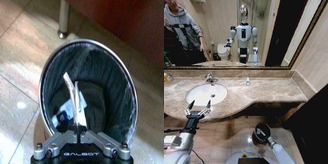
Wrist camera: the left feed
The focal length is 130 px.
The real-world distance between pixel (x=150, y=126) and pixel (x=137, y=158) is approximately 13 cm.
Measured from the camera, pixel (x=146, y=136) is 59 cm away.
The real-world distance between pixel (x=146, y=136) and pixel (x=160, y=95) is approximately 19 cm.
